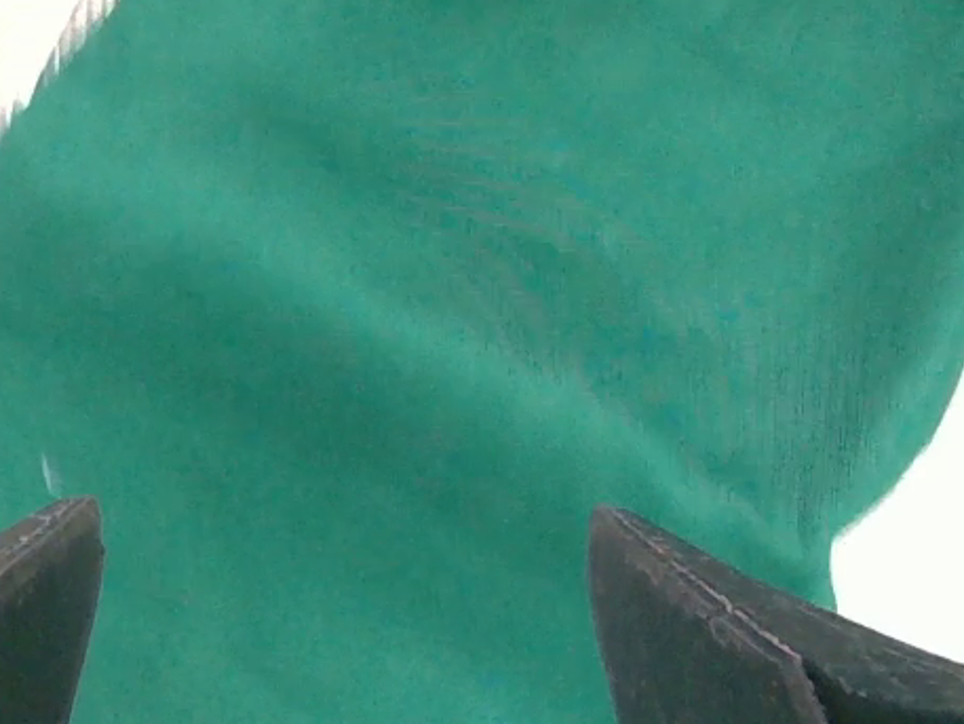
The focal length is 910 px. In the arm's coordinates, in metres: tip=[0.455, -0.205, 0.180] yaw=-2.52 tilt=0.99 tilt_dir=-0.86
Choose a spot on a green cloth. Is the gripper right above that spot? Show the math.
Green cloth: at (515, 207)
Where the gripper would land: (398, 520)
Error right in the picture ≈ 0.035 m
Error up in the picture ≈ 0.088 m
Picture right, in the arm's axes = (cos(yaw), sin(yaw)) = (cos(-2.52), sin(-2.52)) = (-0.813, -0.582)
Picture up, in the arm's axes = (-sin(yaw), cos(yaw)) = (0.582, -0.813)
Move = error right · picture right + error up · picture up = 0.035 · (-0.813, -0.582) + 0.088 · (0.582, -0.813) = (0.023, -0.092) m
Target = tip + move = (0.455, -0.205) + (0.023, -0.092) = (0.478, -0.297) m
Length of the move = √(0.023² + (-0.092)²) = 0.095 m
Lined up (within 0.02 m)? 0.095 ≥ 0.02, so no
